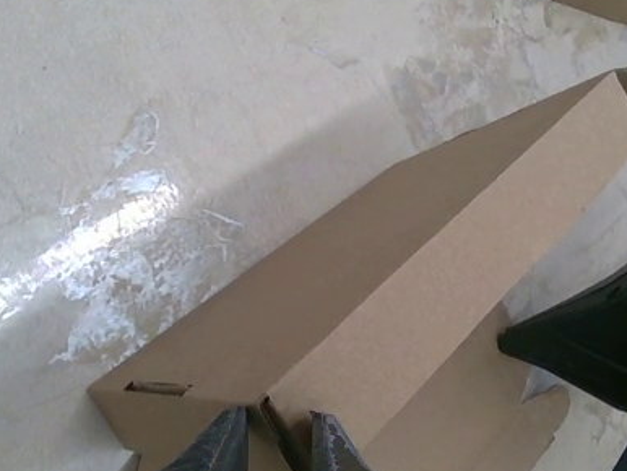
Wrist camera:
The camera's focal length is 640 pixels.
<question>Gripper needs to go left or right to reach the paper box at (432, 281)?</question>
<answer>right</answer>
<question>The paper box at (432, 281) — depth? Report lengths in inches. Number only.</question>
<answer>6.8</answer>
